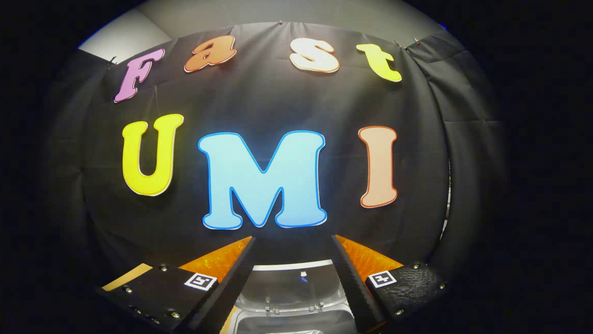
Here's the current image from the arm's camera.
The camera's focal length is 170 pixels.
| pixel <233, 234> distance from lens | 40 cm |
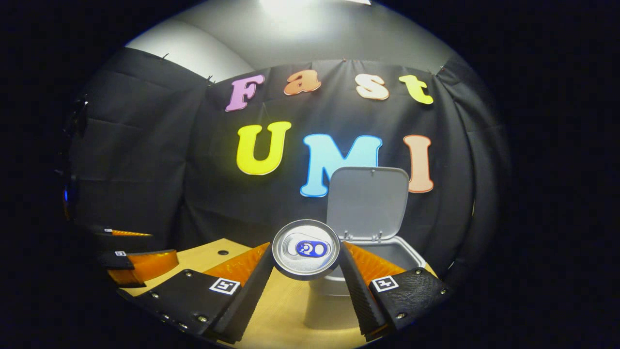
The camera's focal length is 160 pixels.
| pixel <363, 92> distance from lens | 64 cm |
